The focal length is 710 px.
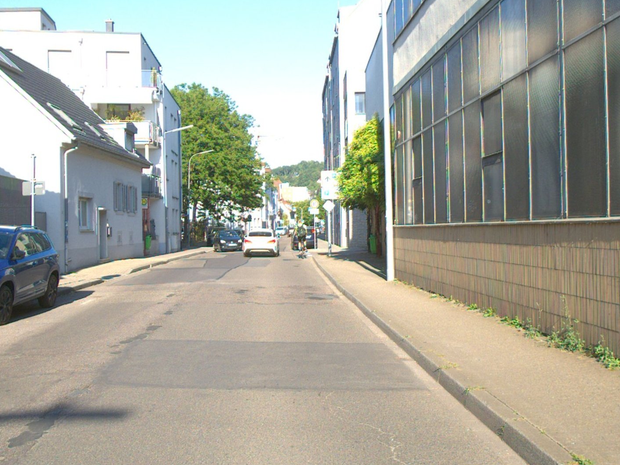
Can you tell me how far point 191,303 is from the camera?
1474 centimetres

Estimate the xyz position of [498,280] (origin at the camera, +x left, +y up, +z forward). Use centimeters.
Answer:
(-281, -68, 1071)

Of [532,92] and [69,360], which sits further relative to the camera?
[532,92]

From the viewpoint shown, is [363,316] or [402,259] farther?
[402,259]

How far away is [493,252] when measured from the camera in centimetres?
1085

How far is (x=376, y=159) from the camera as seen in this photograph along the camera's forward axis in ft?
82.2

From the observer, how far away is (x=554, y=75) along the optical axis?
8.87 metres

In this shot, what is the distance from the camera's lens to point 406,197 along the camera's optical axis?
686 inches

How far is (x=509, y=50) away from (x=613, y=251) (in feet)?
13.5

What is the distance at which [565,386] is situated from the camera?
21.2 feet

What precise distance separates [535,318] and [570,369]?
222cm

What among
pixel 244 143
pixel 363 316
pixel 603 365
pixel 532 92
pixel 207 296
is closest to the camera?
pixel 603 365

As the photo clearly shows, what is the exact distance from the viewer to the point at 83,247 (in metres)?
27.3

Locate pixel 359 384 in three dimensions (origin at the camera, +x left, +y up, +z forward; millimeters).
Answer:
(-509, -1487, 7318)

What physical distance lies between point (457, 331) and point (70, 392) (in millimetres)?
5285

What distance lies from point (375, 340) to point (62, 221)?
17.7 meters

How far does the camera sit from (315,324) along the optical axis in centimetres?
1169

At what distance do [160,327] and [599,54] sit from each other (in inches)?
287

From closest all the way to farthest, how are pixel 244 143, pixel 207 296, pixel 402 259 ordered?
pixel 207 296 → pixel 402 259 → pixel 244 143

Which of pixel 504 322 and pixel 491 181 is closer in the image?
pixel 504 322

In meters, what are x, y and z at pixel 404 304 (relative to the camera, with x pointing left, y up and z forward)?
(-1.75, -1.28, 13.33)

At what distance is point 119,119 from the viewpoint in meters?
40.9

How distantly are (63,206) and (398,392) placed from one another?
20587 millimetres
